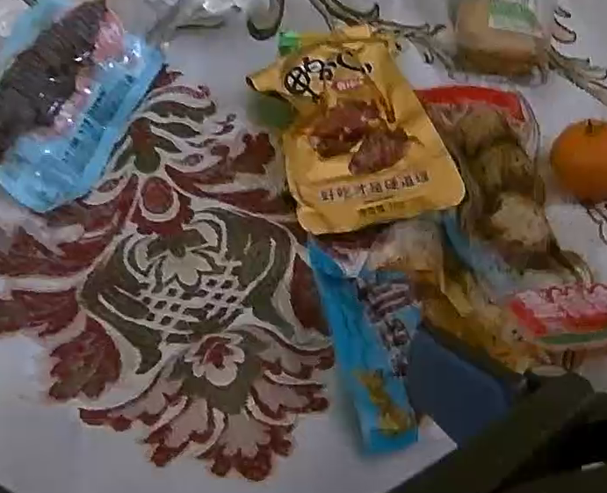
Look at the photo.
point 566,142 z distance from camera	10.1 in
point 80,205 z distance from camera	9.6 in
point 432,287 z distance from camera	8.4 in
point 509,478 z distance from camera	2.9 in
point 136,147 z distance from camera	10.2 in
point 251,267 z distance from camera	8.8 in
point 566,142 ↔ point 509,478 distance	8.4 in
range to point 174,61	11.1 in
